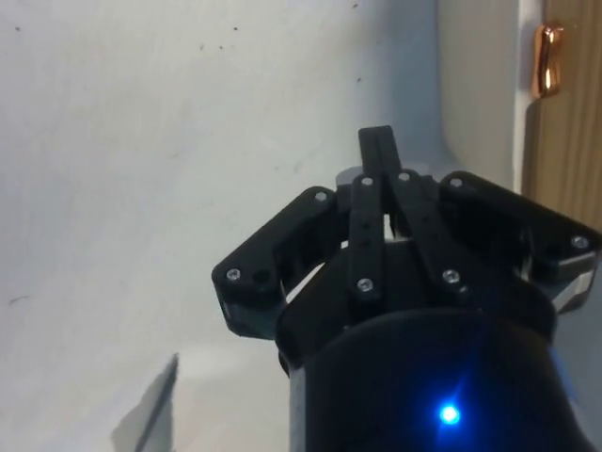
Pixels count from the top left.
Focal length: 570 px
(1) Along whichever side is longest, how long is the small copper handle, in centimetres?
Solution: Roughly 4.1 centimetres
